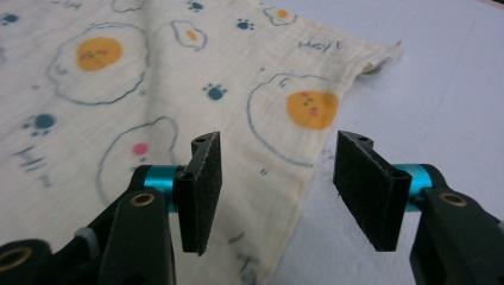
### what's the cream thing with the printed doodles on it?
a piece of cloth

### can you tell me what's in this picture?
a cream cloth printed with fried eggs and blue paw prints lies on a pale surface, with two black gripper fingers in front of it.

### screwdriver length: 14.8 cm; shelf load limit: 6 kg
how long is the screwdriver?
14.8 cm

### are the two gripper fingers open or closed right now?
open, with a gap between them

### Width across the orange yolk at (312, 108), please.
About 1.3 inches.

